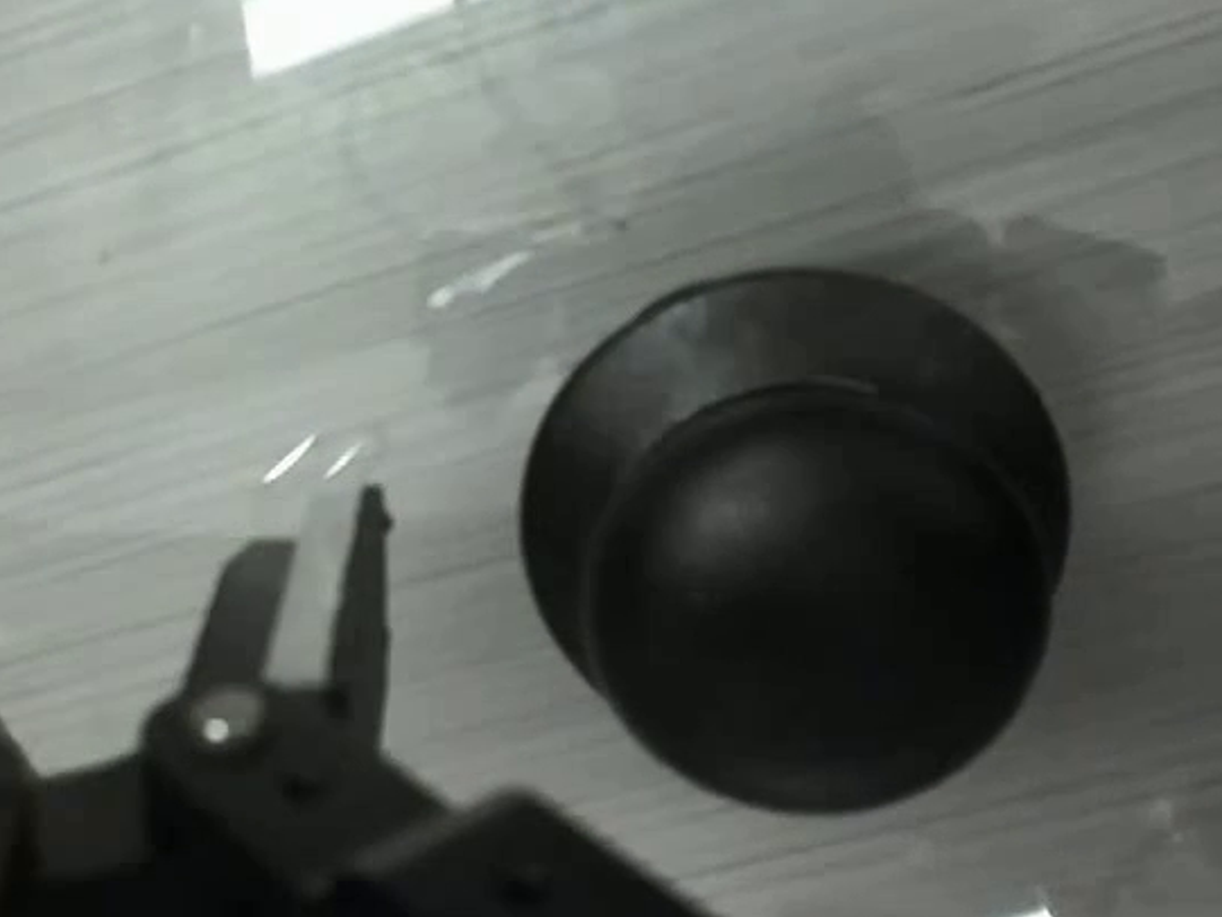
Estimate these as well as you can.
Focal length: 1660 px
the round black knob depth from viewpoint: 15.8 cm
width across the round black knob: 5.6 cm
